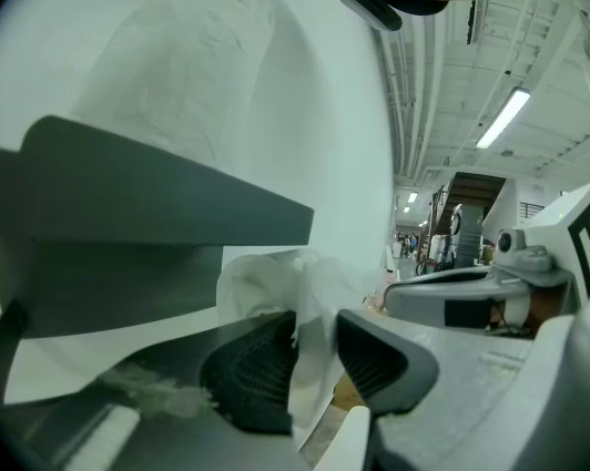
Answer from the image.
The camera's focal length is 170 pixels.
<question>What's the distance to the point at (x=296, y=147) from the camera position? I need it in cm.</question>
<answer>about 21.1 cm</answer>
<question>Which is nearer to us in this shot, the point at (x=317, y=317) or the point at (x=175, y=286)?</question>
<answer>the point at (x=317, y=317)</answer>
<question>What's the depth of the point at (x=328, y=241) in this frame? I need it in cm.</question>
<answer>about 36.5 cm</answer>
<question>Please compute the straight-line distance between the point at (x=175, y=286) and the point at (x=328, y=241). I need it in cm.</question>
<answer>about 30.1 cm</answer>
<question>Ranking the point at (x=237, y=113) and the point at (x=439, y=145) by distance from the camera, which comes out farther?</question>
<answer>the point at (x=439, y=145)</answer>
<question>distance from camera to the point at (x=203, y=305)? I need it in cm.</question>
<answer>about 13.9 cm</answer>
